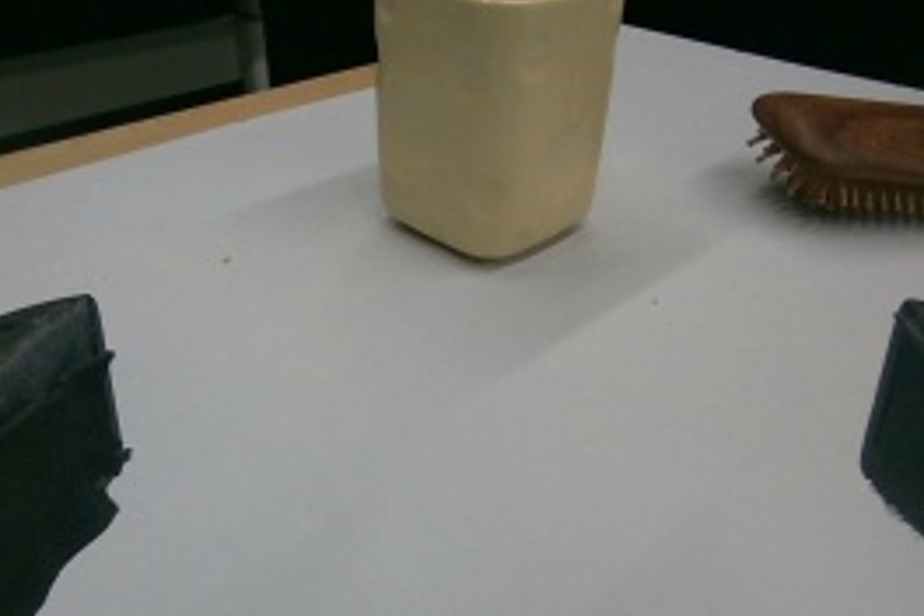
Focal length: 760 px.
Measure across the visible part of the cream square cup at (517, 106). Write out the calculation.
Physical span ≈ 9.7 cm
Edge pixels: (379, 106), (607, 106)
Apparent span = 607 − 379 = 228 px
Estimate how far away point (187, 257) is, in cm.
34.0
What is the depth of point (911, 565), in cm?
21.1
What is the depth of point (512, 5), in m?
0.266
